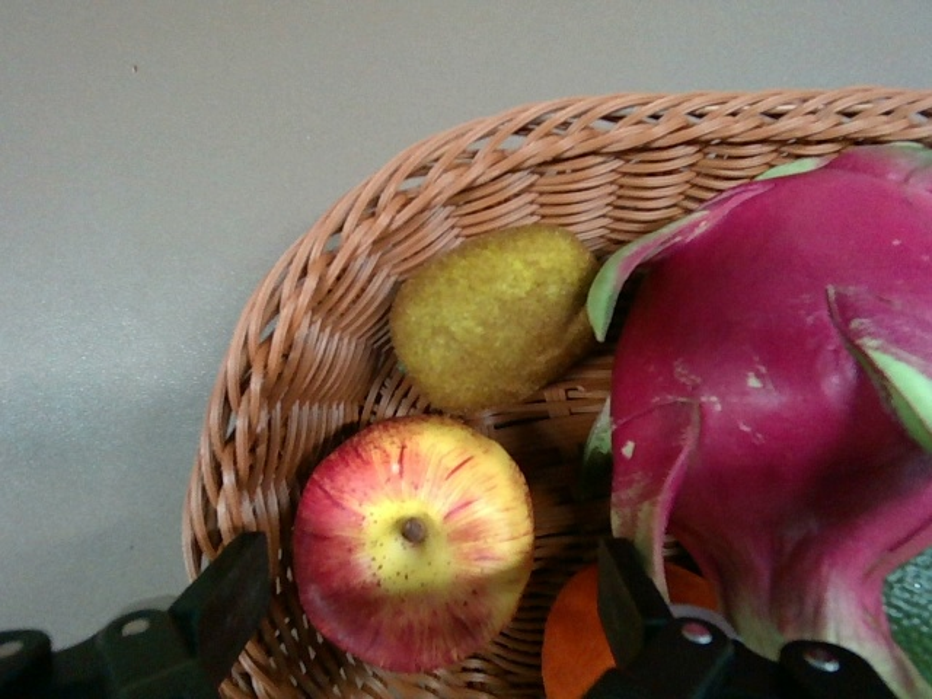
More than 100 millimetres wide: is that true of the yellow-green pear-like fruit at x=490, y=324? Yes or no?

no

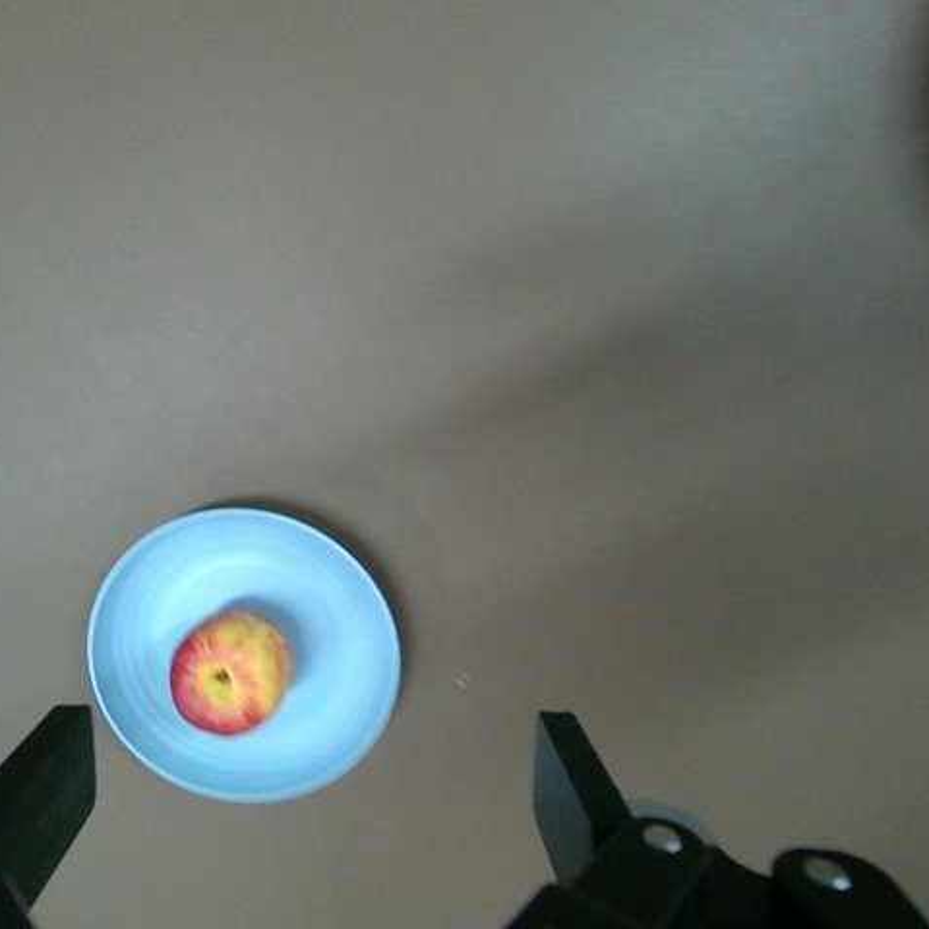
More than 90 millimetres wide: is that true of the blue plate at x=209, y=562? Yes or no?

yes

